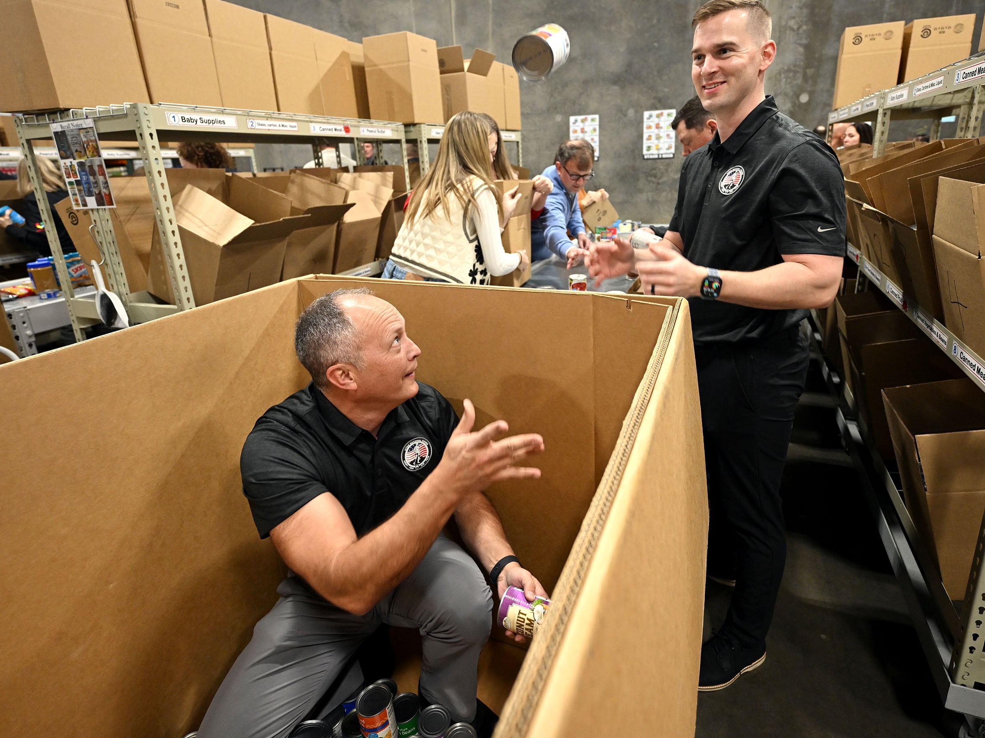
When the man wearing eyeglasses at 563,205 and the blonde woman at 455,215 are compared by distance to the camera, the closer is the blonde woman.
